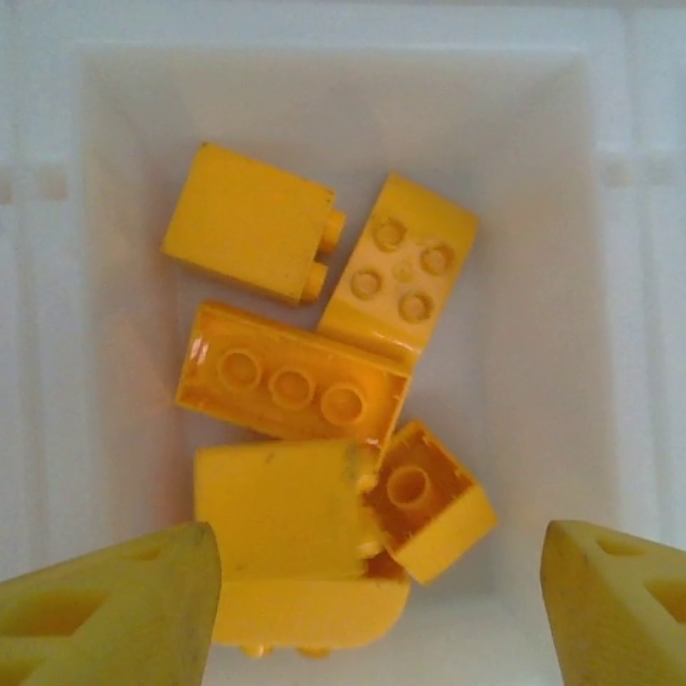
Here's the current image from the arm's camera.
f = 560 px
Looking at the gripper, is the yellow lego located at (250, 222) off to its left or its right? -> left
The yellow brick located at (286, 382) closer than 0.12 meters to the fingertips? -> yep
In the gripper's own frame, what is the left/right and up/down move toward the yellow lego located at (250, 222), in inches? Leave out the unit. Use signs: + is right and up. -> -1.3, 1.4
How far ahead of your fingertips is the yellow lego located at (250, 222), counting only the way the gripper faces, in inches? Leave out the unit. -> 3.0
